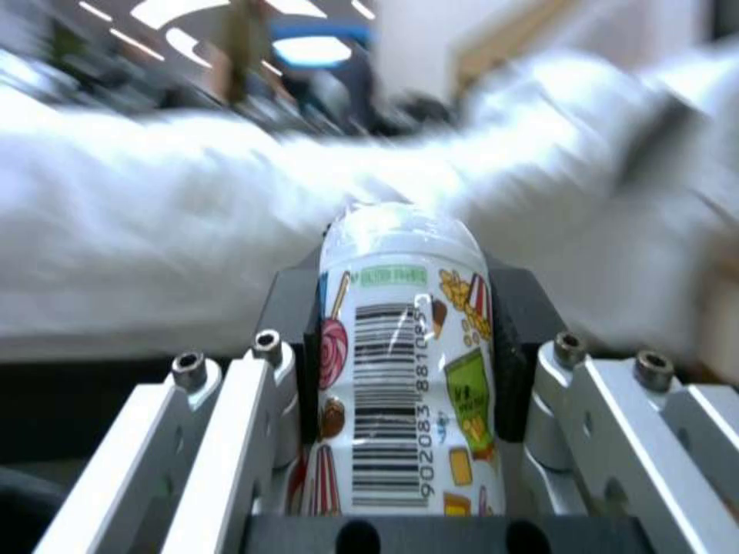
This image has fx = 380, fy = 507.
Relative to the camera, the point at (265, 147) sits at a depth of 493mm.
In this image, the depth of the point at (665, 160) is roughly 689mm.
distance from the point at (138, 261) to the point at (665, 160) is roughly 866mm
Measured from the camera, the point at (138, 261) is 455mm away.
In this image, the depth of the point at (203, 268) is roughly 477mm.
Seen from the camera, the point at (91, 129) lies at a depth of 457mm.
